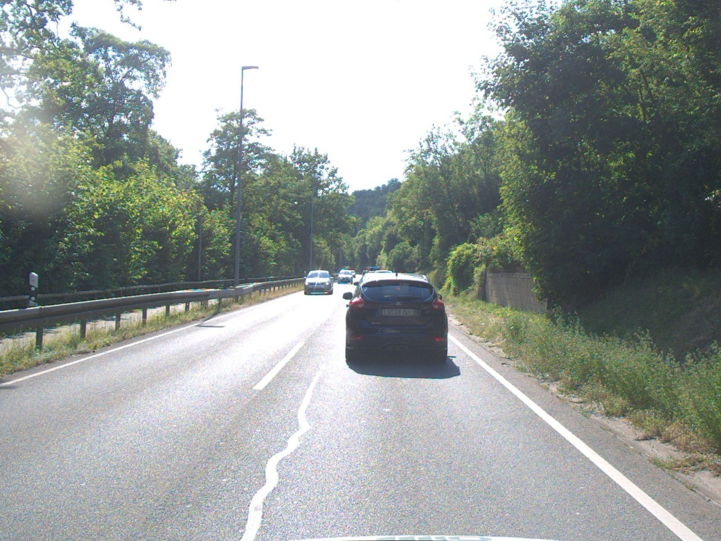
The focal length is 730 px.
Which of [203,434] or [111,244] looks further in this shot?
[111,244]

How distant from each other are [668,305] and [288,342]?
7630 mm

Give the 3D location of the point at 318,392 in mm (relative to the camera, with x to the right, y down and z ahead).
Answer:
(-530, 1472, 9271)

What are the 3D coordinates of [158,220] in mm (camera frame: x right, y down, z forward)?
(-8595, -2033, 31505)

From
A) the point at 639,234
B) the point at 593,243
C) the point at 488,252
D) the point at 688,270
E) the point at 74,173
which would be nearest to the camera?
the point at 688,270

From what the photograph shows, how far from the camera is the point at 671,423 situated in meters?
7.02

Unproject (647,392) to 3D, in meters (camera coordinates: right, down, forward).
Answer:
(3.23, 1.31, 8.05)

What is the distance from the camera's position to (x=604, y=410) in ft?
27.0

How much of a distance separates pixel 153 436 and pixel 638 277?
515 inches

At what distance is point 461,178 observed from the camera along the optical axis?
55.2m

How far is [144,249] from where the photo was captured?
2842 cm

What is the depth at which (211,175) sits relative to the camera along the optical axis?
54.1 metres

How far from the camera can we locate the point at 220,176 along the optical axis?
59.2m

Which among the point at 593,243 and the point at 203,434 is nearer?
the point at 203,434

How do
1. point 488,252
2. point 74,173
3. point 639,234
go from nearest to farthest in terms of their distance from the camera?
1. point 639,234
2. point 74,173
3. point 488,252

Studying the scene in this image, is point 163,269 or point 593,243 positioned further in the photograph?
point 163,269

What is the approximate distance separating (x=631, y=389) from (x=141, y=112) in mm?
40083

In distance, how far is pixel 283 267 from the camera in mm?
73561

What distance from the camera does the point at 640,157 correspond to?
1712 centimetres

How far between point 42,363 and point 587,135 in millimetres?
11923

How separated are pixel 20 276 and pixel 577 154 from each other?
14634mm

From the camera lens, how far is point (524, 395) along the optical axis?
359 inches

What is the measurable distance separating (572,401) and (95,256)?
19.4m
